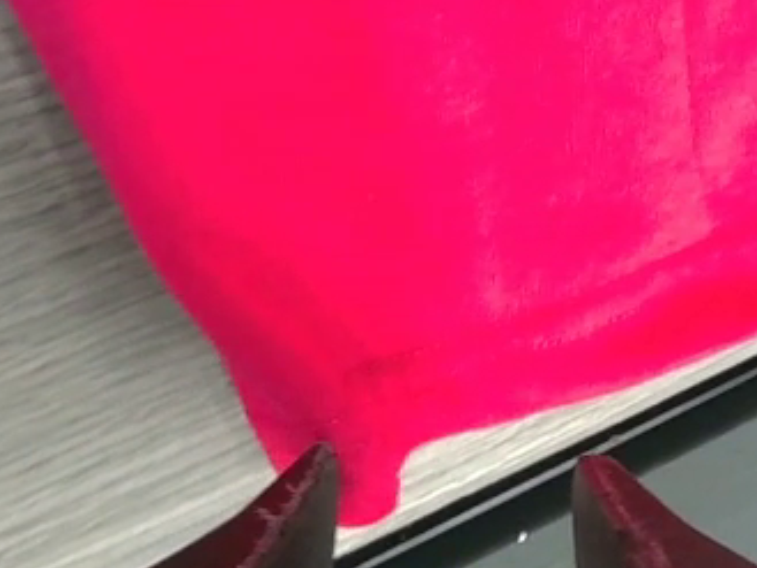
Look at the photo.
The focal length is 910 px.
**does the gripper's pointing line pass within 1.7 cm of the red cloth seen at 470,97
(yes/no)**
No

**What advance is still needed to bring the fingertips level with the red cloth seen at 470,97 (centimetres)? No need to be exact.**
4 cm

